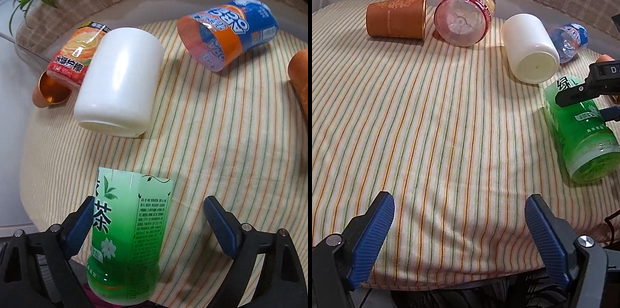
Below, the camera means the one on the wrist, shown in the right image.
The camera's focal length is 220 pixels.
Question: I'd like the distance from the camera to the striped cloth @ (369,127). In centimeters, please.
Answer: 20.0

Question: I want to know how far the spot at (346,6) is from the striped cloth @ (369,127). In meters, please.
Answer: 0.324

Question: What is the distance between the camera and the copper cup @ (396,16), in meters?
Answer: 0.241

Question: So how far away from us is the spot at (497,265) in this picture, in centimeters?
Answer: 19.0

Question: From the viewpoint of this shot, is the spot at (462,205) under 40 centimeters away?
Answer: yes

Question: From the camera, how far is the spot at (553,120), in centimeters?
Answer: 24.1

